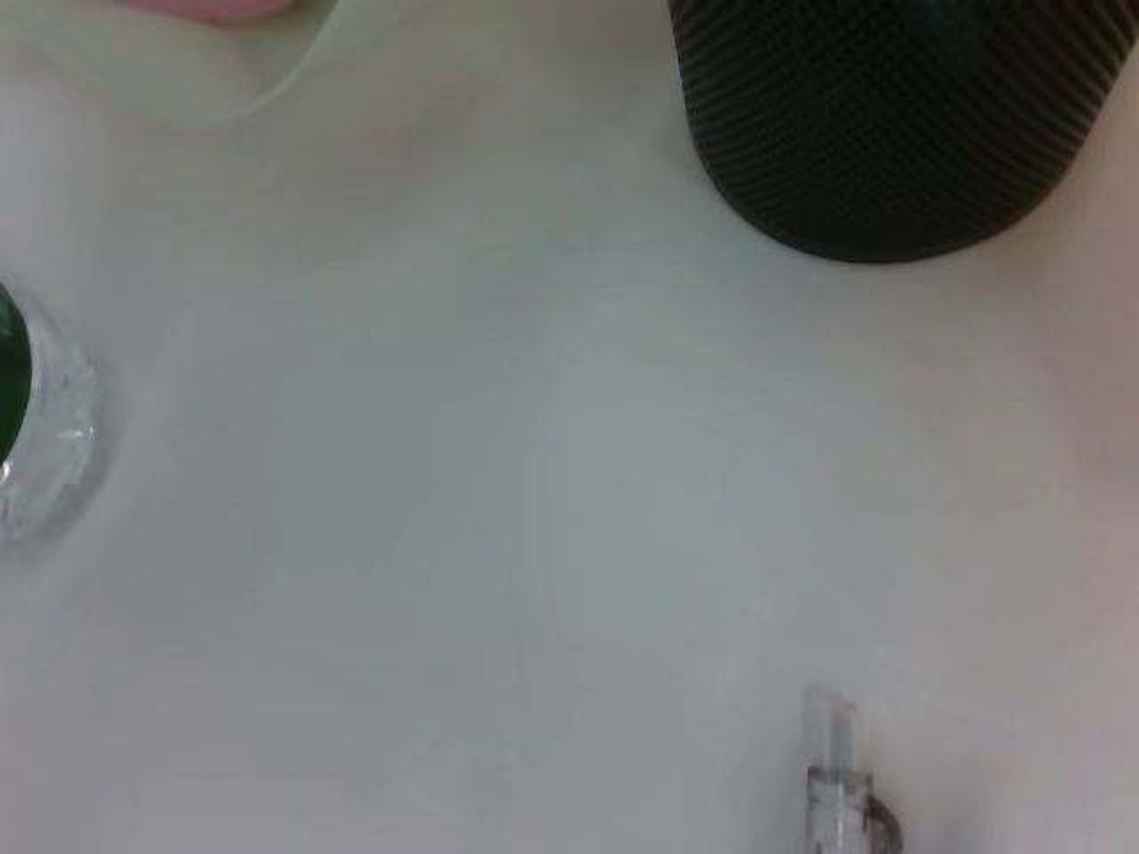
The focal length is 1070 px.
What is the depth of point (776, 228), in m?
0.212
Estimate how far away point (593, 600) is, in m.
0.205
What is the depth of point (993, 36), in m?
0.146
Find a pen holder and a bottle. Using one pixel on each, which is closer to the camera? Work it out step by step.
Pen holder: at (890, 125), depth: about 16.7 cm
Bottle: at (27, 418), depth: about 20.4 cm
Depths: 16.7 < 20.4
Closer: pen holder
